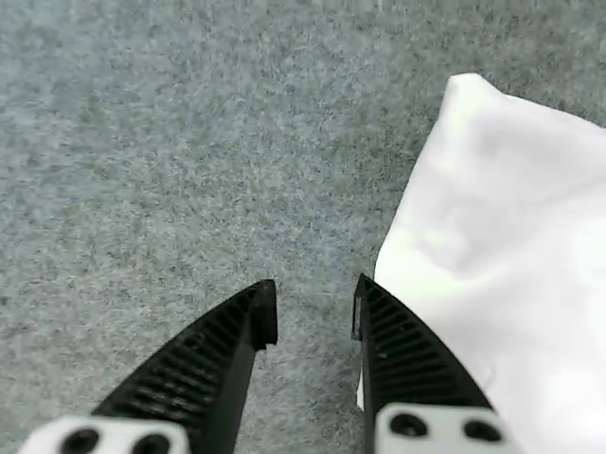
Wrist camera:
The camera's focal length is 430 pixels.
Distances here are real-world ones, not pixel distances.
<question>distance the spot at x=110, y=372 and the spot at x=329, y=111</question>
<answer>15.1 centimetres</answer>
<question>From where this photo was taken, how far away is the spot at x=490, y=26?</question>
<answer>17.6 centimetres</answer>
<question>closer to camera: the spot at x=397, y=360 or the spot at x=263, y=268?</question>
<answer>the spot at x=397, y=360</answer>
<question>Give the depth of the spot at x=362, y=246 relative to the camera.</question>
<answer>19.0 centimetres</answer>
<question>Report the depth value at the spot at x=329, y=111.</question>
<answer>17.9 centimetres</answer>
<question>Depth to the spot at x=110, y=372, please.</question>
<answer>19.5 centimetres</answer>
